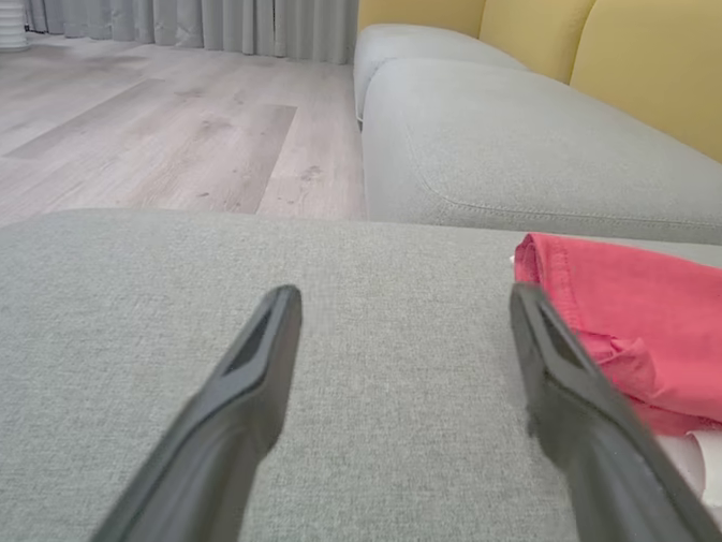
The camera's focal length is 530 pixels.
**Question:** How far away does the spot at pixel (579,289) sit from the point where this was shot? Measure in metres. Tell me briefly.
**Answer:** 0.24 m.

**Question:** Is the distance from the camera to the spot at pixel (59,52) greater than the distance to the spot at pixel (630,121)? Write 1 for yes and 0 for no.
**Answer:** 1

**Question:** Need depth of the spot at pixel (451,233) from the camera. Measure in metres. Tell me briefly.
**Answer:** About 0.43 m.

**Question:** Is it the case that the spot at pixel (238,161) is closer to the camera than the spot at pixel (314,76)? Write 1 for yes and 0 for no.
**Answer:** 1

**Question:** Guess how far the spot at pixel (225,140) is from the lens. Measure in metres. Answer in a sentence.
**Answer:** I'd estimate 1.79 m.

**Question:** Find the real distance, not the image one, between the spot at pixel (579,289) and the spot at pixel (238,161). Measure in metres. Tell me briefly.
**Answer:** Looks like 1.51 m.

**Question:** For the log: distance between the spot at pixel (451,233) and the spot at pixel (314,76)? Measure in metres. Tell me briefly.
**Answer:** roughly 2.77 m

